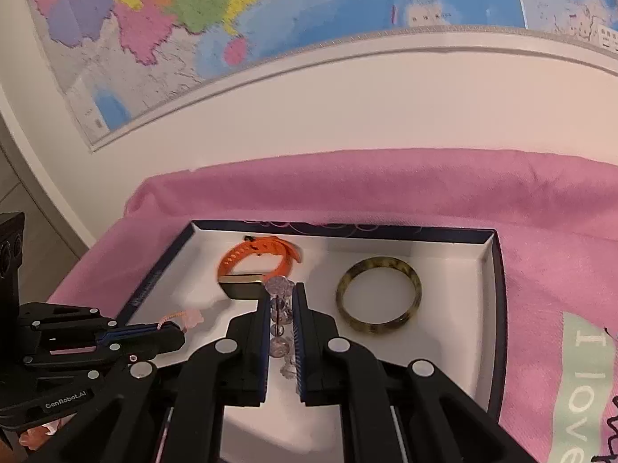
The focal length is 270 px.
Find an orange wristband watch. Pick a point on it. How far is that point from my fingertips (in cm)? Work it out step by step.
Where the fingertips would meet: at (281, 301), depth ≈ 12.9 cm
Orange wristband watch: at (239, 287), depth ≈ 21.5 cm
Forward = object depth - fingertip depth = 21.5 - 12.9 = 8.6 cm
Right of the fingertips ≈ -3.3 cm
Down from the fingertips ≈ 1.2 cm
Total distance = sqrt(forward^2 + right^2 + down^2) = sqrt(8.6^2 + (-3.3)^2 + 1.2^2) = 9.3 cm
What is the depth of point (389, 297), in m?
0.177
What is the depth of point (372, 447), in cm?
4.0
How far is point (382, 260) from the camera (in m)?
0.196
